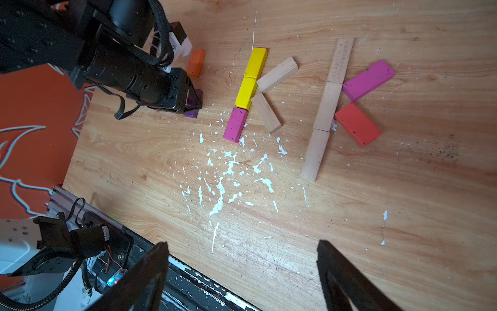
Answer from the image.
1. From the camera's view, is the claim 'the red block @ 357,123 is not left of the magenta block @ 236,125' mistaken?
A. yes
B. no
B. no
2. Quick one, camera's view: which side of the red block @ 357,123 is closer to the gripper, left or right?
A. left
B. right
A. left
